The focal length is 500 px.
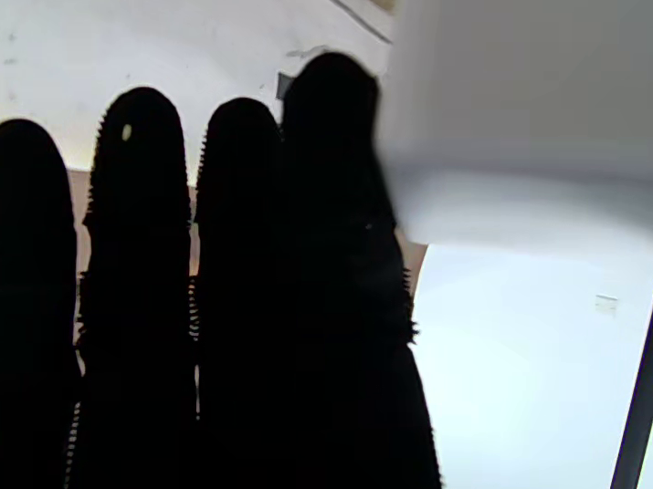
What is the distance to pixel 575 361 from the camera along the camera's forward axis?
139.8 centimetres

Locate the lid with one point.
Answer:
(615, 71)

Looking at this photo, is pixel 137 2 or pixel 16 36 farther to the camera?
pixel 137 2

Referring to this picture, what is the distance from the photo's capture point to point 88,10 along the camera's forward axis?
418 mm

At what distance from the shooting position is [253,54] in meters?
0.582

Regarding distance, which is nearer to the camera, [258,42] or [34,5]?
[34,5]

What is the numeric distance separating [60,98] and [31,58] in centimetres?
3.8

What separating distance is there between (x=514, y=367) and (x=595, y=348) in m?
0.195

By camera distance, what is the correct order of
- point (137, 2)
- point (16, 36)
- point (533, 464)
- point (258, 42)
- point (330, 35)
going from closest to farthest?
point (16, 36), point (137, 2), point (258, 42), point (330, 35), point (533, 464)

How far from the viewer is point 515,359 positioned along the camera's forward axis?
1.448 m

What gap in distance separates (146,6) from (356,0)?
0.392 m

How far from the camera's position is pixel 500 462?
1.461 meters

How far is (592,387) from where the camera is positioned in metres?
1.382

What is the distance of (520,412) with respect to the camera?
1.443m

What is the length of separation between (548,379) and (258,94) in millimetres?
1182

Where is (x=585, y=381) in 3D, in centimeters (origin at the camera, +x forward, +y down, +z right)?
(138.8, 34.8, 64.6)

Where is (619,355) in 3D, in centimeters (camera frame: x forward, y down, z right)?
(136.4, 27.3, 71.4)

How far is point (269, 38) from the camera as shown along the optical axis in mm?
605
